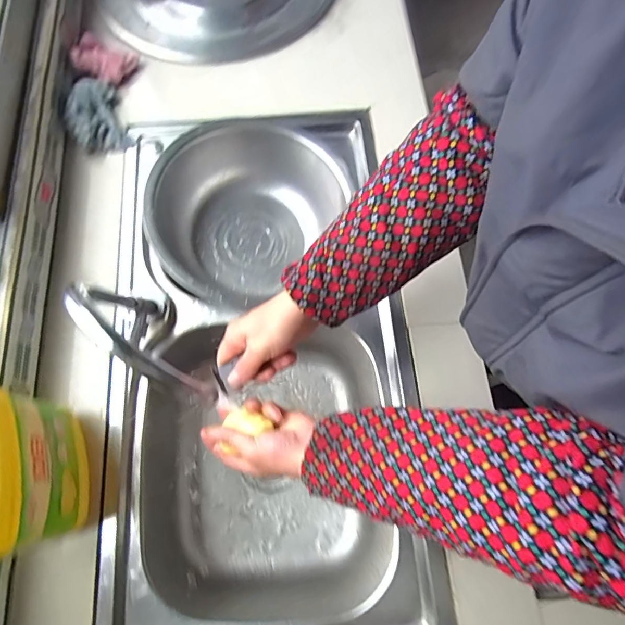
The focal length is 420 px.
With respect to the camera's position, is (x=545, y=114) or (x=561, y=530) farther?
(x=561, y=530)

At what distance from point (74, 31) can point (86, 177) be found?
288mm

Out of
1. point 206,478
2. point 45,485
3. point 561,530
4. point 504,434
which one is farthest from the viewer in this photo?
point 206,478

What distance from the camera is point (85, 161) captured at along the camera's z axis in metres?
0.642

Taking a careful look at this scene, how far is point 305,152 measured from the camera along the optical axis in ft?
2.276

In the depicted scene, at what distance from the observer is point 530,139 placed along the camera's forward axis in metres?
0.248

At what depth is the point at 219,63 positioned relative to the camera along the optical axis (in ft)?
2.473

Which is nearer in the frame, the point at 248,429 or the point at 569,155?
the point at 569,155

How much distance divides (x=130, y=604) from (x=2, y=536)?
0.210m

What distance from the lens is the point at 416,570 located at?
0.499 m

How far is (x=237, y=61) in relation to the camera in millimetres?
755

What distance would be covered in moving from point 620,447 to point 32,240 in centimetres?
65.3

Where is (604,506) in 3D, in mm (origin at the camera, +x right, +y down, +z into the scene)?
(169, 114, 255)

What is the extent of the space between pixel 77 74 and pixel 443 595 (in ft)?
2.986

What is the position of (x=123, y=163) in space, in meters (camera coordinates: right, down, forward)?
(-0.309, -0.241, 0.661)

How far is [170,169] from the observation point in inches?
24.56

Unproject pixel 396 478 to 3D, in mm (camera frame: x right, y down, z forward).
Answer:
(67, 135, 342)

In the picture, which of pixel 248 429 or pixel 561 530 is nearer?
pixel 561 530

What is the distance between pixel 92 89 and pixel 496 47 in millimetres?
625

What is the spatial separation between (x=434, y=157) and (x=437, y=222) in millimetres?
55

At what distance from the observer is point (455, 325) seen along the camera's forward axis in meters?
0.573

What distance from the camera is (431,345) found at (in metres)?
0.568

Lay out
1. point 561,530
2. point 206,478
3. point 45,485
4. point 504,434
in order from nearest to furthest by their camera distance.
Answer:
point 561,530, point 504,434, point 45,485, point 206,478
